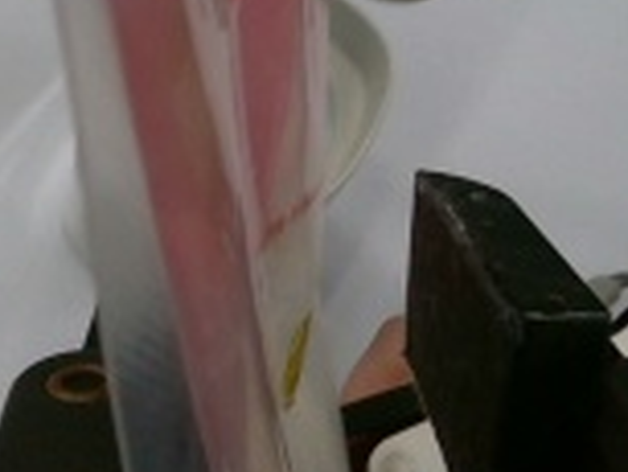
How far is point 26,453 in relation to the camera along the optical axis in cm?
6.7

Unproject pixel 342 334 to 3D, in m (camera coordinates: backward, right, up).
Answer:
(-0.331, 0.010, -0.036)

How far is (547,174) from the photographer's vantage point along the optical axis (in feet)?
1.271

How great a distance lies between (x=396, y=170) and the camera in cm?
36.3

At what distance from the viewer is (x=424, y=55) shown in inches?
15.27

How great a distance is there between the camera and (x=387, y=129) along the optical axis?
1.208 feet

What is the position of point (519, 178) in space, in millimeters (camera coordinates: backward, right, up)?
(-381, 85, 24)

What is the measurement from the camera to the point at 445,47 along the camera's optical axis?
15.49 inches

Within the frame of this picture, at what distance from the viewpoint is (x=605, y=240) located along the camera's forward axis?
0.385 meters

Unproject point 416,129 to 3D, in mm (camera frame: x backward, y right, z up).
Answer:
(-373, 41, 44)

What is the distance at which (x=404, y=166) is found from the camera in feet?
1.198

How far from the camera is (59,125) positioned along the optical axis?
0.323m
